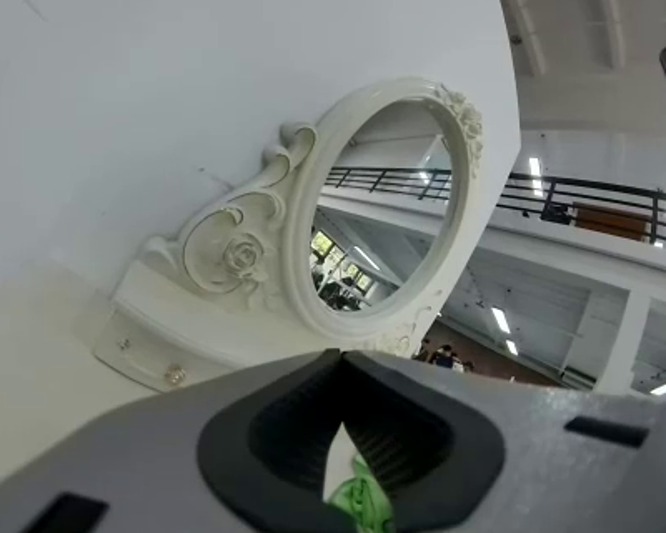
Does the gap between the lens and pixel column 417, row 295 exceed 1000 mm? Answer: No.
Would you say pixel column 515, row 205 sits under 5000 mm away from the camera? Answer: Yes.
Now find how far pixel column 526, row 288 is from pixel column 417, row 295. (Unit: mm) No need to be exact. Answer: 3907 mm.
